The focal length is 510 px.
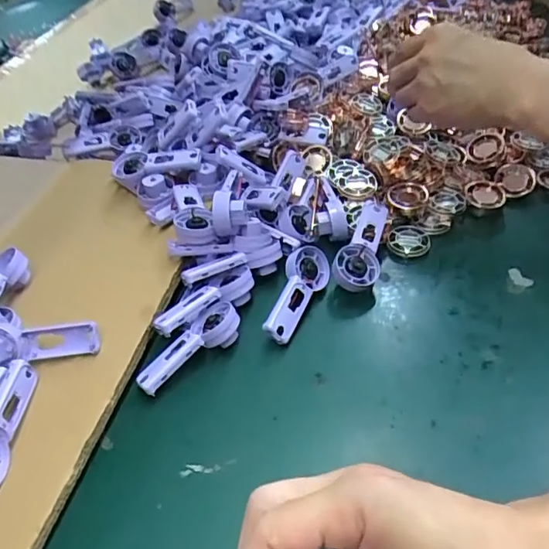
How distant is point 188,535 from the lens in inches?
12.57

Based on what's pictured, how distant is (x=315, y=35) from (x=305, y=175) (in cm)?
30.3

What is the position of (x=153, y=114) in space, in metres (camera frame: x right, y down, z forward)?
(-0.153, -0.203, 0.645)

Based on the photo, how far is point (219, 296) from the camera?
42.3cm

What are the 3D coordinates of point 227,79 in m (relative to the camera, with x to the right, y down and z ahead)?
(-0.056, -0.234, 0.611)

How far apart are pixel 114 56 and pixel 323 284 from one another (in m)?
0.557

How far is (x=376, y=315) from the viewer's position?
43.6 centimetres

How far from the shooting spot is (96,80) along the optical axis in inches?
30.99

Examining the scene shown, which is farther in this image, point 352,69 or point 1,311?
point 352,69

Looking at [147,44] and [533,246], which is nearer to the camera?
[533,246]

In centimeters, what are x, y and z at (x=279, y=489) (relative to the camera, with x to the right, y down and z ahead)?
(0.2, 9.6, 22.8)

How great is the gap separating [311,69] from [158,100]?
19.7cm

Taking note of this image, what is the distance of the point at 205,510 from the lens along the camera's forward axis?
0.329 metres

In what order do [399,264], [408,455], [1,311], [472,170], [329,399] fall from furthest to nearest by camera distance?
[472,170], [399,264], [1,311], [329,399], [408,455]

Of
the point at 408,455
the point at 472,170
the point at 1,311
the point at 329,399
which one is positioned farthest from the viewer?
the point at 472,170

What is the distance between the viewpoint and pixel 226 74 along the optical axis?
2.008 feet

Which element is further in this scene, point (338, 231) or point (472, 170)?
point (472, 170)

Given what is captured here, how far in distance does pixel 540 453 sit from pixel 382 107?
17.02 inches

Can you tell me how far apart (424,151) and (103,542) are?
18.84 inches

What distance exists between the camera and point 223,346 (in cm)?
41.2

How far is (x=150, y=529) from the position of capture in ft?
1.059

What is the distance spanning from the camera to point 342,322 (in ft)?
1.426

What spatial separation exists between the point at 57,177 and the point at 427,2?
553 millimetres
